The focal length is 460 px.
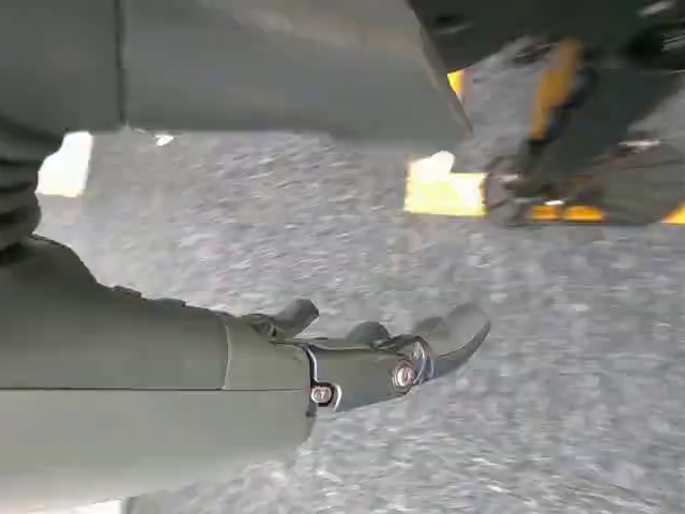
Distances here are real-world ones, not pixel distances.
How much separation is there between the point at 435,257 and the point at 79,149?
1.19 metres

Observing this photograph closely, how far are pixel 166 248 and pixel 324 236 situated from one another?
48.2 centimetres

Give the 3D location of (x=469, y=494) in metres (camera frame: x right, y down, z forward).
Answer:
(0.176, 0.328, 0.627)

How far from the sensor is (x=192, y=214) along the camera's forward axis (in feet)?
3.52

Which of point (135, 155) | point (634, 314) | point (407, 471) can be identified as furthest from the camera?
point (135, 155)

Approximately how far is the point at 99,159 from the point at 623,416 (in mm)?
1385

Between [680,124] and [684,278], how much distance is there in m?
0.18

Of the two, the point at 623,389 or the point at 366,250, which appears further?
the point at 366,250

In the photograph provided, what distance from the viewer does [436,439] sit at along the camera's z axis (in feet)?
2.17

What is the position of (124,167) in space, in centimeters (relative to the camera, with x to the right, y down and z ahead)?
(-57.9, -23.8, 125.5)

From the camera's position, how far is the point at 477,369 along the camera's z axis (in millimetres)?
636

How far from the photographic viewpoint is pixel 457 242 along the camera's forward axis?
679 millimetres

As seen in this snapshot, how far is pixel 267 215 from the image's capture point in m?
0.93

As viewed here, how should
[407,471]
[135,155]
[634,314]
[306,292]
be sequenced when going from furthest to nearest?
[135,155], [306,292], [407,471], [634,314]

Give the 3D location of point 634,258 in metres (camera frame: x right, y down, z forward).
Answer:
(0.348, 0.002, 0.534)

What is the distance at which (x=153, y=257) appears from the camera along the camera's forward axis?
1.14 meters

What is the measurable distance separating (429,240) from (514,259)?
0.13 metres

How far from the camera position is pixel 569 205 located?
571 millimetres

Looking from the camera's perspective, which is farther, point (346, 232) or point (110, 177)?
point (110, 177)

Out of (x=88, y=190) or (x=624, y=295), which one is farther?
(x=88, y=190)

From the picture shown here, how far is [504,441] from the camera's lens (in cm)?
60.5

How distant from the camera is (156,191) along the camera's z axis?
1.16 meters

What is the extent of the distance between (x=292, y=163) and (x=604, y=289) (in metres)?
0.59
